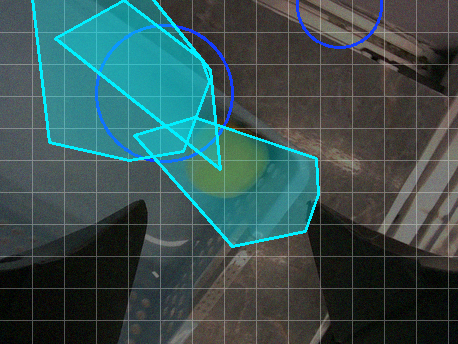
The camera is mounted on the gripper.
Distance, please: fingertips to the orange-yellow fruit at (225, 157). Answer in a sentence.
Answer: The orange-yellow fruit at (225, 157) is 5.7 centimetres away.
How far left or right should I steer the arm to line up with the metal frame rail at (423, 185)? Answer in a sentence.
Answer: That's 19.3 centimetres to the right.
